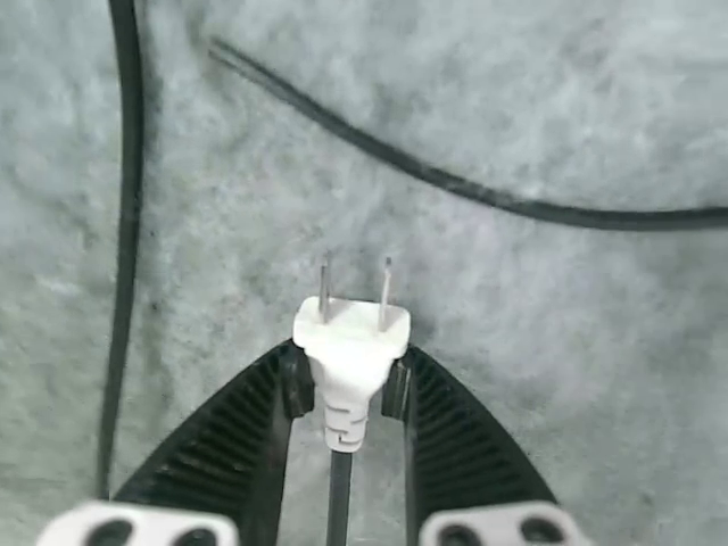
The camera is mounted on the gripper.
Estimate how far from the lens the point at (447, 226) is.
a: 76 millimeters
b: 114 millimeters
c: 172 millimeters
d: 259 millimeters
b

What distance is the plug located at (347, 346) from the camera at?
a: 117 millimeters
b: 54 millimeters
a

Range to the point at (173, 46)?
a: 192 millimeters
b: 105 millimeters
b

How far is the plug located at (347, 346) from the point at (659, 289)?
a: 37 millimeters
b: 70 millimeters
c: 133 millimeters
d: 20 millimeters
b

